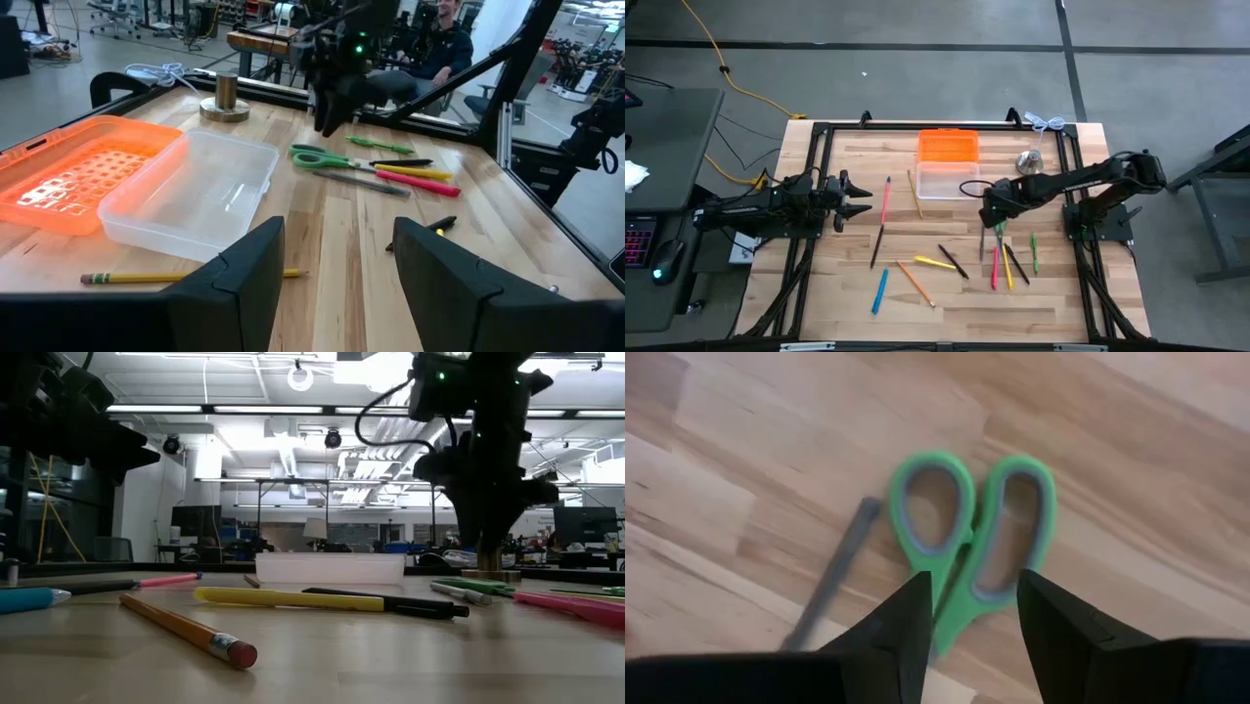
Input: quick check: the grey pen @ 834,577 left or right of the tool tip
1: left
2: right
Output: 1
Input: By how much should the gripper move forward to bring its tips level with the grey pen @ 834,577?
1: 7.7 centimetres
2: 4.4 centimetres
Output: 2
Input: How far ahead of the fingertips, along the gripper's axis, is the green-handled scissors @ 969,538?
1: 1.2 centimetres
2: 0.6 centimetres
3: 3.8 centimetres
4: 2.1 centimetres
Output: 3
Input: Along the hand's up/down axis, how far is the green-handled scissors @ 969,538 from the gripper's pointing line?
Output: up by 0.1 centimetres
